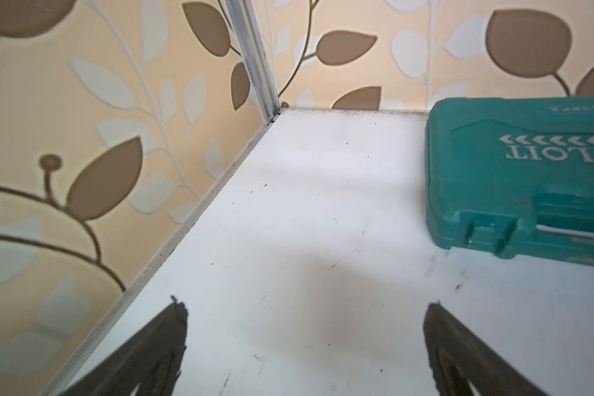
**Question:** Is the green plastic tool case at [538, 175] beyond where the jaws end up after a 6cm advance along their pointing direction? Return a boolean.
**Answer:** true

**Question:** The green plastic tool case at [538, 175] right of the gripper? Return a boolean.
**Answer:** true

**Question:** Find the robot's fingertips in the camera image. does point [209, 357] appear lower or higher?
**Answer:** lower

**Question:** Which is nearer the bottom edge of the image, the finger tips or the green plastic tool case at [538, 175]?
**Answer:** the finger tips

